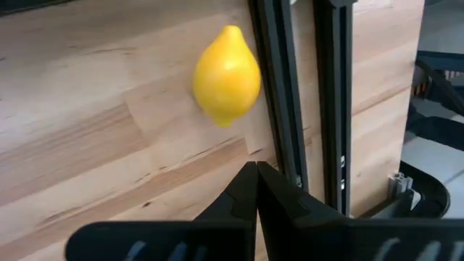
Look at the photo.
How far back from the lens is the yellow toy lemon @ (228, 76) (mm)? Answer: 143 millimetres
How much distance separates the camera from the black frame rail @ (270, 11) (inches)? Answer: 6.2 inches
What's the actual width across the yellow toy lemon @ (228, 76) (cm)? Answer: 4.6 centimetres
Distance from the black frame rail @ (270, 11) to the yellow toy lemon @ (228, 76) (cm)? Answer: 5.6 centimetres
